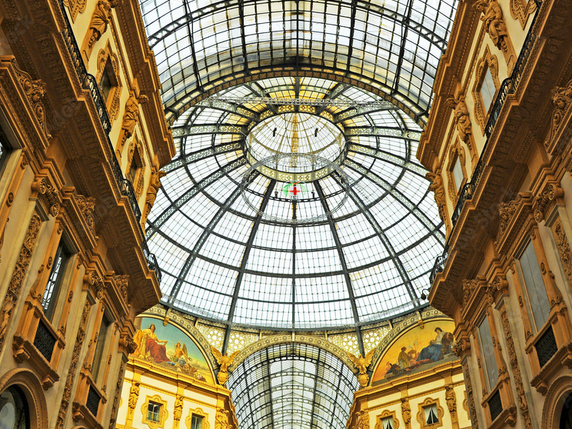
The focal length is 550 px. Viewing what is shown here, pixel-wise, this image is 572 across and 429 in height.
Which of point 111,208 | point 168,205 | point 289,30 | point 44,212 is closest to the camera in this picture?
point 44,212

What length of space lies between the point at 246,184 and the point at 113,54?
2497 centimetres

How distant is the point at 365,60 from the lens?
3306cm

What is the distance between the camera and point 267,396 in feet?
193

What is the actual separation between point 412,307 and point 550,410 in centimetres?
2981

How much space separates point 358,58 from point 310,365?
102 ft

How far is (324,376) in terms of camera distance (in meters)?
53.0

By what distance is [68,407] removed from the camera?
51.4 feet

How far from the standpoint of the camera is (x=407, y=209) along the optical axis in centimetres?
4336

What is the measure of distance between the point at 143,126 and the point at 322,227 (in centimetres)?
2601

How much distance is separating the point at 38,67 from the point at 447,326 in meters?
34.2

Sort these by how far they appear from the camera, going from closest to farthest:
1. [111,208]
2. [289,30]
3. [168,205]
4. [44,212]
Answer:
[44,212], [111,208], [289,30], [168,205]

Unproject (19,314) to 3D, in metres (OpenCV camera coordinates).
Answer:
(-6.24, 2.35, 12.90)

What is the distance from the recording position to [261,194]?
148 ft

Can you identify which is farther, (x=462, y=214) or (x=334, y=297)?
(x=334, y=297)

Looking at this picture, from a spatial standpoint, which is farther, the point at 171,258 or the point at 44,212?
the point at 171,258

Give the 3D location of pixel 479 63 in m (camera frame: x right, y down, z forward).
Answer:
(6.77, -5.29, 19.29)

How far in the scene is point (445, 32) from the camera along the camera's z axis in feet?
88.7

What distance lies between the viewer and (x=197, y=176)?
42796mm

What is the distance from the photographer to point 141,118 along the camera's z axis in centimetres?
2297

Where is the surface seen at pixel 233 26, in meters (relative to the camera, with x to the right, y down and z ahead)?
(-2.97, -10.60, 31.18)

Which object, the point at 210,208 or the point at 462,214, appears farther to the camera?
the point at 210,208

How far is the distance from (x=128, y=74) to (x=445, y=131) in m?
13.0
